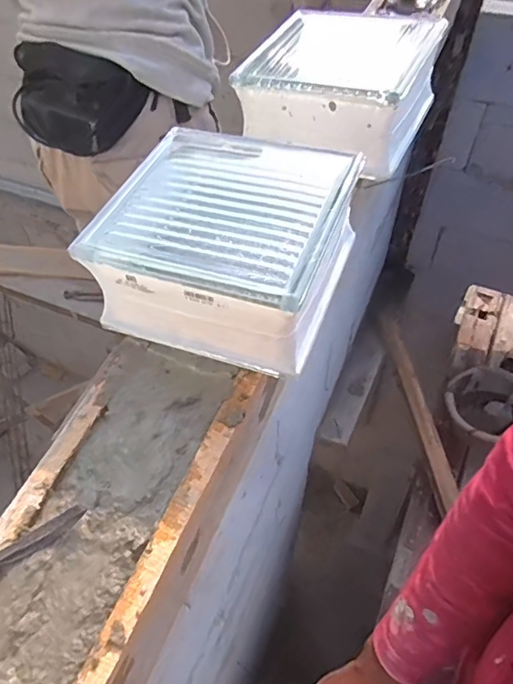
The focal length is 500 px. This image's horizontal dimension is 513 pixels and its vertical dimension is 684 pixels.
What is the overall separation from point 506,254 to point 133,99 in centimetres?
139.8

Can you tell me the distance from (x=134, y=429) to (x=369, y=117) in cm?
39.4

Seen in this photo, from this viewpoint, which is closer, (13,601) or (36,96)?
(13,601)

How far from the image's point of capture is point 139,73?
0.771 m

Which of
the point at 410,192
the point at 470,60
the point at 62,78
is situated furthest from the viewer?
the point at 410,192

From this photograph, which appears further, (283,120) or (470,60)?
(470,60)

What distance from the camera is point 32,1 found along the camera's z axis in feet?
2.655

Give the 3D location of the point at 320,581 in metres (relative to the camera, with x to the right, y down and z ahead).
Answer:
(0.331, 1.257, 2.553)

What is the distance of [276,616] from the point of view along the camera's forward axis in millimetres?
2378

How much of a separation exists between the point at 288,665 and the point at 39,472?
2506 mm

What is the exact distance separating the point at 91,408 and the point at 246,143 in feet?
0.894

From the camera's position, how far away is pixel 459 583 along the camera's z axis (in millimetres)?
397

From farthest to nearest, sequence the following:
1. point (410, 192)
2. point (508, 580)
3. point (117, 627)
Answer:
point (410, 192) → point (508, 580) → point (117, 627)

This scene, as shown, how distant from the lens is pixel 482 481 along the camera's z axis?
39.5 cm

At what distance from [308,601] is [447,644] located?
2347 mm

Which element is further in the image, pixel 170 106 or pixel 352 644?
pixel 352 644

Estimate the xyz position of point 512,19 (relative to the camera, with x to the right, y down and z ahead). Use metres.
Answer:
(0.630, -0.792, 1.308)

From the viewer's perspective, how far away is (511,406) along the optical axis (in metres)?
1.538

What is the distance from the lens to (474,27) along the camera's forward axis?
1.346m

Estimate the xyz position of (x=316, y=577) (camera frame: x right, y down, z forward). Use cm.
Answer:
(31.2, 123.7, 255.3)

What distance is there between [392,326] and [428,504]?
56.1cm

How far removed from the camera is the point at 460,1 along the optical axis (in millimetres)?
1267

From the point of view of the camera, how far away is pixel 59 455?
380mm
